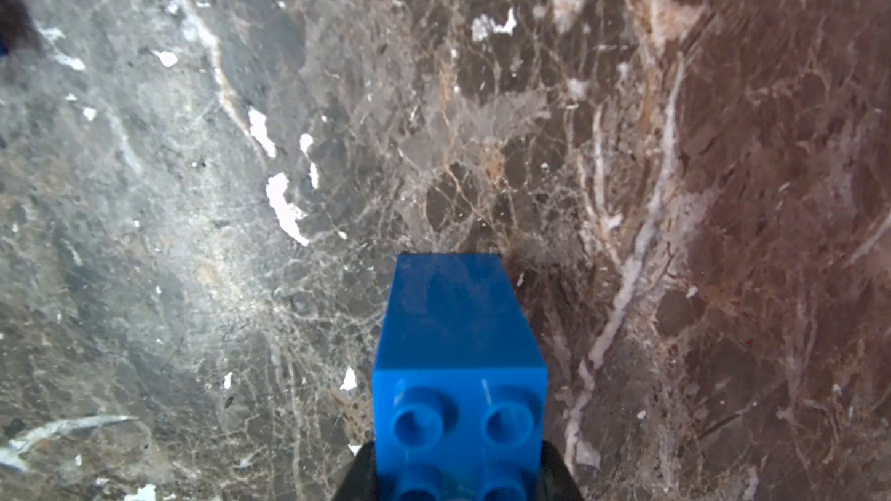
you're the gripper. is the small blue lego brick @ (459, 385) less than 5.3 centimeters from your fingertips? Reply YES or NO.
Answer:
YES
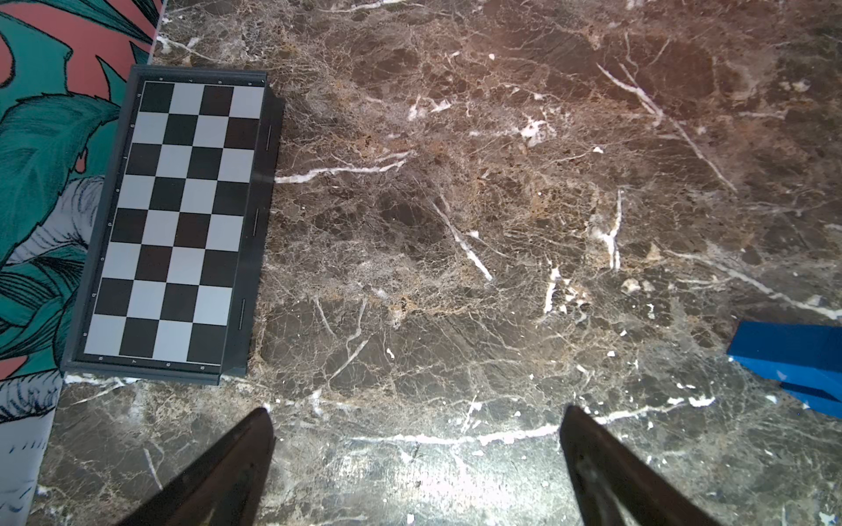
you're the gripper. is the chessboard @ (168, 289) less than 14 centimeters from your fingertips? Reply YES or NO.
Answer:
NO
